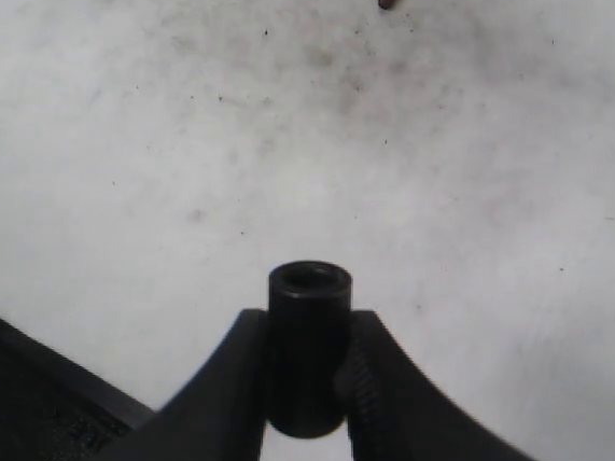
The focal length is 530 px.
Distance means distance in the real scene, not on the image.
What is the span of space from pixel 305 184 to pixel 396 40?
0.111 meters

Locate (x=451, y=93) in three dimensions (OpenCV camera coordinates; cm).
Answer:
(9.0, -8.6, 32.6)

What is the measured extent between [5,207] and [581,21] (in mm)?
402

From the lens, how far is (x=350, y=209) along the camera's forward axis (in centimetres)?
33.0

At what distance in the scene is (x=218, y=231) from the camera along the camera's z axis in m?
0.345

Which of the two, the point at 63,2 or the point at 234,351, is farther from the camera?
the point at 63,2

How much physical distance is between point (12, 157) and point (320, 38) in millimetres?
237

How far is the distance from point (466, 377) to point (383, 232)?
3.73 inches

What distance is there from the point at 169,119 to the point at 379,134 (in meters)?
0.145

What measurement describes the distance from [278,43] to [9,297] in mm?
253

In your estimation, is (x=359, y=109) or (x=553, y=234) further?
(x=359, y=109)

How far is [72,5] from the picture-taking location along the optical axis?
389mm

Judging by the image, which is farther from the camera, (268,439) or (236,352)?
(268,439)

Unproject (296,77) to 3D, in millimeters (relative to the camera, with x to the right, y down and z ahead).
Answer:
(-7, -103, 348)

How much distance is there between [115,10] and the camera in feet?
1.251

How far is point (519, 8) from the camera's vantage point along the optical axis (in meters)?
0.324

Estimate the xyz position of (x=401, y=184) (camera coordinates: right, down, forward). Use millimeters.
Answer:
(58, -28, 325)

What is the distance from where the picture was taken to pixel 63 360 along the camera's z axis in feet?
1.163

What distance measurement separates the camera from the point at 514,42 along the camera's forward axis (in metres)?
0.322

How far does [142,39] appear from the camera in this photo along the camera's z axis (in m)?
0.374

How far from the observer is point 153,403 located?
340 mm

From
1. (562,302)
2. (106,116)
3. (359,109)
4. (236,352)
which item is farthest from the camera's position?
(106,116)

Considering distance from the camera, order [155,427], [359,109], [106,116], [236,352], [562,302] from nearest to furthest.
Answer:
1. [155,427]
2. [236,352]
3. [562,302]
4. [359,109]
5. [106,116]
